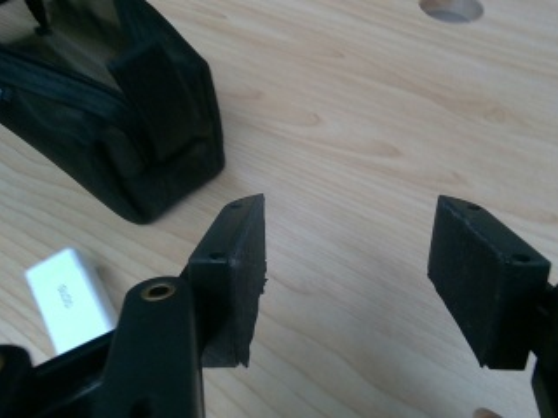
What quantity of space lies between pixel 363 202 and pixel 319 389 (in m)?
0.088

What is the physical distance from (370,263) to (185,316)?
11.9 cm

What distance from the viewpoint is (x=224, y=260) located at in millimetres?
72

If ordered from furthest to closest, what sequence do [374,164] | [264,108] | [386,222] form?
[264,108]
[374,164]
[386,222]

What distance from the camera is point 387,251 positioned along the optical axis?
170 mm

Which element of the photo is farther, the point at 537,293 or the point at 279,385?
the point at 279,385

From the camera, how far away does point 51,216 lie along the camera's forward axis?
193 mm

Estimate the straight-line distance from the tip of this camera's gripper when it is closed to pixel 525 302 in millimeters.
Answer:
53

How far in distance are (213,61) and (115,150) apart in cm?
13.3

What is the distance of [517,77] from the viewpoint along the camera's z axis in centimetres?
23.2

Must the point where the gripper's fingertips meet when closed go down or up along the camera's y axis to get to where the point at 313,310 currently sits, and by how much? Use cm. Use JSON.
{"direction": "down", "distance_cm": 3.6}

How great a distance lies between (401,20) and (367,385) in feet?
0.835

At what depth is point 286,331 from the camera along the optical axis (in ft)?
0.502

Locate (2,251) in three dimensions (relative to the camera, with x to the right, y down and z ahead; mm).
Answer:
(-126, 20, 184)

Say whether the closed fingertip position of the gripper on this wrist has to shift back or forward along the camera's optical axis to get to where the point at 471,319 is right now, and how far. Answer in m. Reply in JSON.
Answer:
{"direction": "back", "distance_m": 0.034}

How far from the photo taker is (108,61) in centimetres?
12.0

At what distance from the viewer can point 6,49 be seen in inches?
5.61

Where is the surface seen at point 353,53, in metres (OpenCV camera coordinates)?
(0.051, -0.107, 0.254)

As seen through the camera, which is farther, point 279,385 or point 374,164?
point 374,164

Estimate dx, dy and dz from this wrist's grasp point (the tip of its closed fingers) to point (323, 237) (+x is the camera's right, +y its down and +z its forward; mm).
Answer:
(2, 7, 65)

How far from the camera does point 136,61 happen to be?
123mm

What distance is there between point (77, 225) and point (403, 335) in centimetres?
15.8

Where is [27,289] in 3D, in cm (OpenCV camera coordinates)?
(-10.8, 3.5, 17.2)

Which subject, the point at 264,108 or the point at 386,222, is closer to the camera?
the point at 386,222

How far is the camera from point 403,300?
0.156 meters

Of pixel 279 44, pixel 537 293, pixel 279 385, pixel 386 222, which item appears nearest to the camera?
pixel 537 293

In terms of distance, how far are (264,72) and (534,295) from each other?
0.712 feet
